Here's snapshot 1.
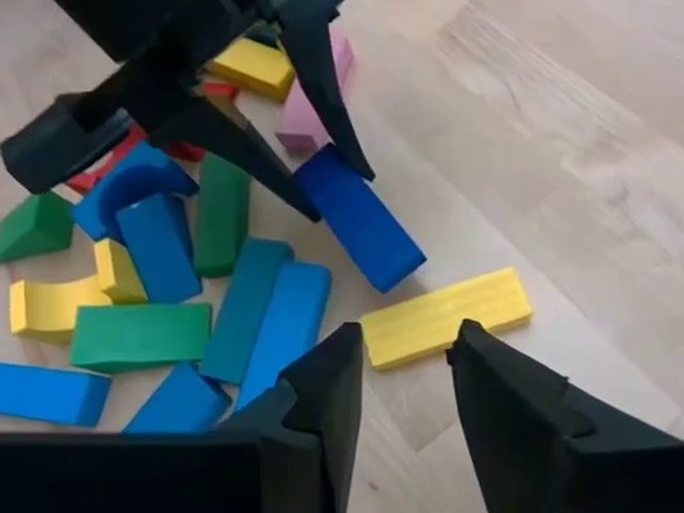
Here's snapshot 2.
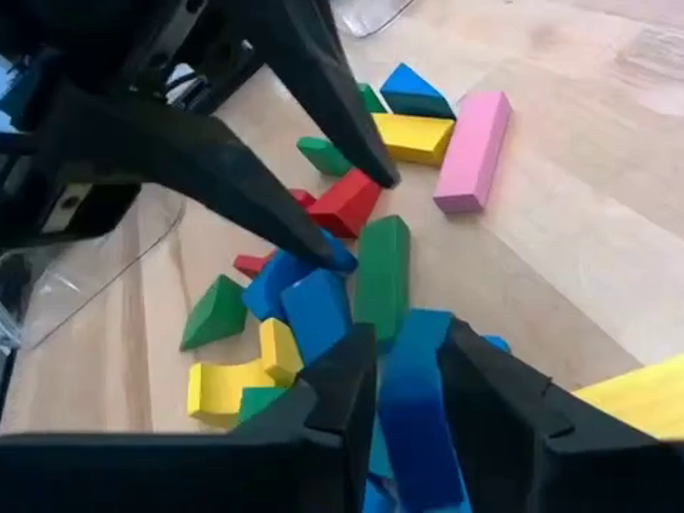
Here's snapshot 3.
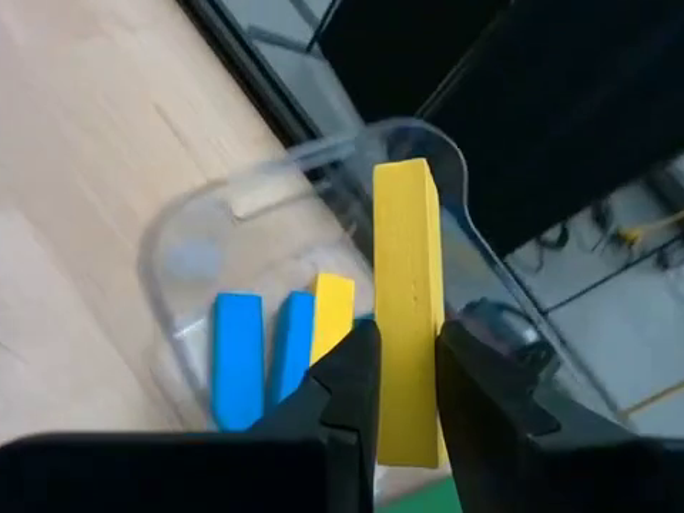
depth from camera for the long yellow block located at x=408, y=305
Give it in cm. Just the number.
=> 11.3
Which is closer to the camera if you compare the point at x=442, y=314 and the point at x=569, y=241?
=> point at x=442, y=314
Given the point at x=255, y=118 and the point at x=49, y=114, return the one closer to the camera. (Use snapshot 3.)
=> point at x=49, y=114
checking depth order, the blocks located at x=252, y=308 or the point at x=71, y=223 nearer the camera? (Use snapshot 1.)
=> blocks located at x=252, y=308
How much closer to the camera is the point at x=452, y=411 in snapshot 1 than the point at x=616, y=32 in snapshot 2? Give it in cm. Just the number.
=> 5.1
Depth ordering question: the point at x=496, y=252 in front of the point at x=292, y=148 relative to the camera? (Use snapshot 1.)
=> Yes.
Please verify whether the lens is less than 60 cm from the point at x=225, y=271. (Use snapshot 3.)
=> Yes.
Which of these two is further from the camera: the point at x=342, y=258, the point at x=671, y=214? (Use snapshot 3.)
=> point at x=671, y=214
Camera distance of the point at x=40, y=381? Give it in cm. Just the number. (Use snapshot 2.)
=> 43.1
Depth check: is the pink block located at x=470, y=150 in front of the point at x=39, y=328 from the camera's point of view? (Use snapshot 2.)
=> Yes.
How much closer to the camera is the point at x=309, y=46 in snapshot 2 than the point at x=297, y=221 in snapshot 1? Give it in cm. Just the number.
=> 14.0
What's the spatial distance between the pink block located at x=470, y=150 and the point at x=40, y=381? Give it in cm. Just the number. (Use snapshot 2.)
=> 42.4
